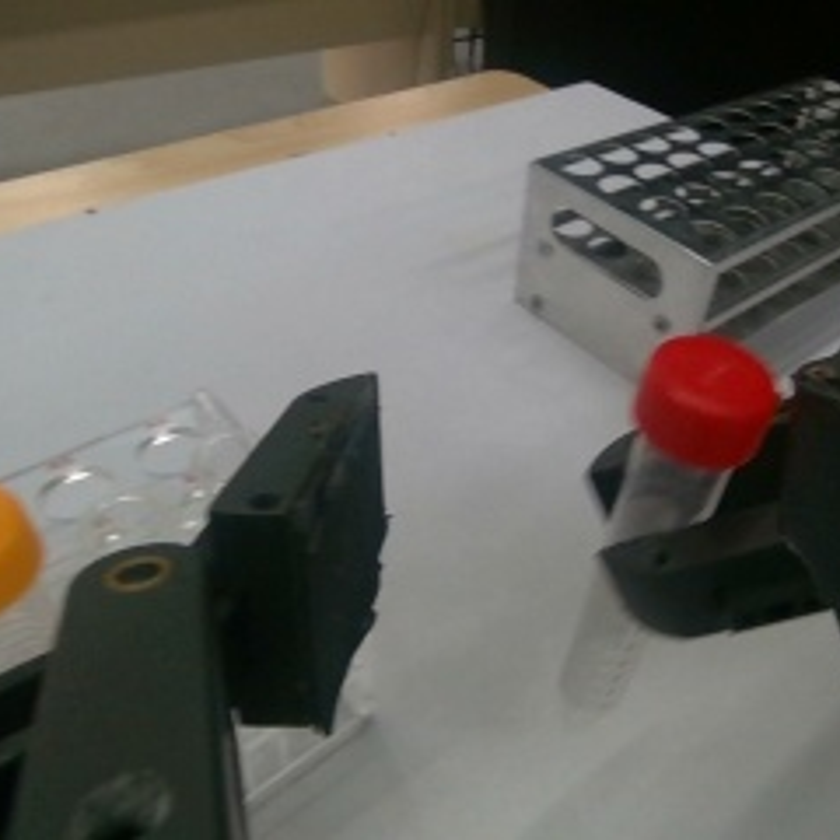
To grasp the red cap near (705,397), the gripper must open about 0.8 in.
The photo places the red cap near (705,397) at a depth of 4.4 in.
